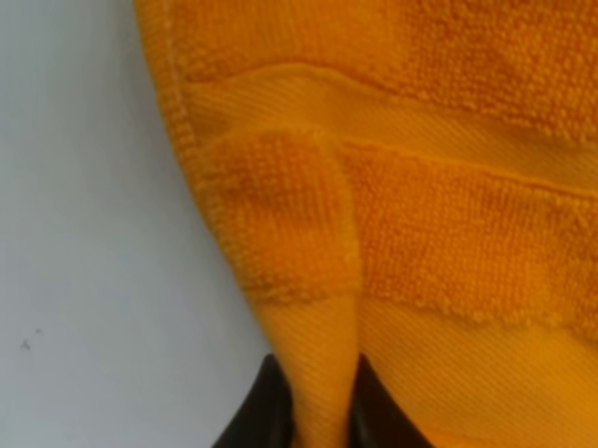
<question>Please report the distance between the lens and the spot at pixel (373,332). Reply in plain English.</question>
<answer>The depth is 10.8 cm.</answer>
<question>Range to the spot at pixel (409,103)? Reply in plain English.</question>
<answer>10.4 cm from the camera.</answer>
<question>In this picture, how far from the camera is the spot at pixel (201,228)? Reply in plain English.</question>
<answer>About 11.2 cm from the camera.</answer>
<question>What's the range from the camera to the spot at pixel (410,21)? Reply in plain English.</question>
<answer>Around 10.0 cm.</answer>
